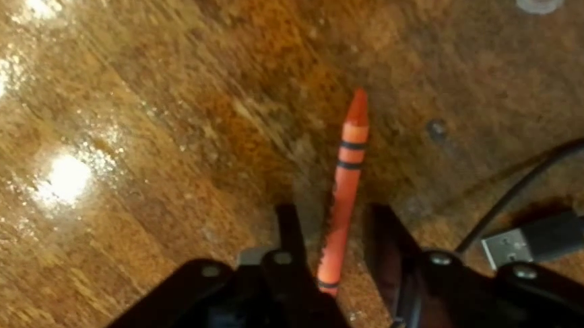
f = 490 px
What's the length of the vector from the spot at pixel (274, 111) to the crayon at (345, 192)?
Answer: approx 3.5 cm
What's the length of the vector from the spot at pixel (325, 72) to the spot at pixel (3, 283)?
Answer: approx 13.8 cm
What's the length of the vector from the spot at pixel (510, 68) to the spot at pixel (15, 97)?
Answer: approx 15.4 cm
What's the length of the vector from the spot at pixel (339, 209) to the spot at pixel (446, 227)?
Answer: approx 4.1 cm
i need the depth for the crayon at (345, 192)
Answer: Around 16.3 cm.
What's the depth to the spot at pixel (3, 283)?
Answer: It's roughly 17.2 cm from the lens.
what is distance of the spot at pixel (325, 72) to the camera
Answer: Depth: 15.6 cm.
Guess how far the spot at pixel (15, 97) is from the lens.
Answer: Estimated at 14.9 cm.
